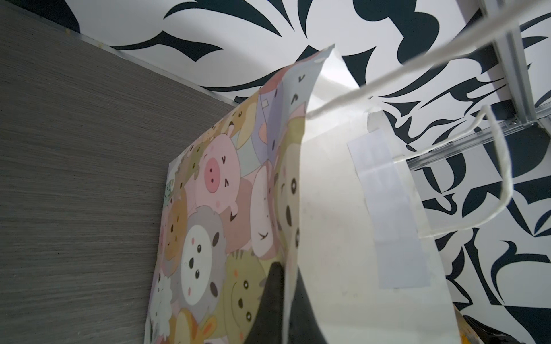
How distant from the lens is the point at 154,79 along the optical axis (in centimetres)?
33.5

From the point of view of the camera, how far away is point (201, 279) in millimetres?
132

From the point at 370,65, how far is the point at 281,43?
0.202 meters

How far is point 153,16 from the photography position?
302mm

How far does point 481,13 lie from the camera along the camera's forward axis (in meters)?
0.341

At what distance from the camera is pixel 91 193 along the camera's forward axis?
23.1 cm

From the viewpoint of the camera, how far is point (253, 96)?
0.135m

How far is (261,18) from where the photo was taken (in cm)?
32.1

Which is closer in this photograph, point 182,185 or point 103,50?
point 182,185

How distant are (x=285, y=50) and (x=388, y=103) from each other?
32.5 cm

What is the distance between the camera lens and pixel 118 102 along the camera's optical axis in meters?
0.287

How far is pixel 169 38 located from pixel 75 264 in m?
0.328

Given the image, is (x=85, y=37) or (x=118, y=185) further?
(x=85, y=37)

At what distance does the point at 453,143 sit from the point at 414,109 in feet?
1.050

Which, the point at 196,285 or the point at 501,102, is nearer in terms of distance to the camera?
the point at 196,285

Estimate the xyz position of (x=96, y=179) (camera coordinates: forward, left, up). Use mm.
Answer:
(240, 231, -17)

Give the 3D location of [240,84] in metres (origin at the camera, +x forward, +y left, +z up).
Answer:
(0.423, 0.092, 0.164)
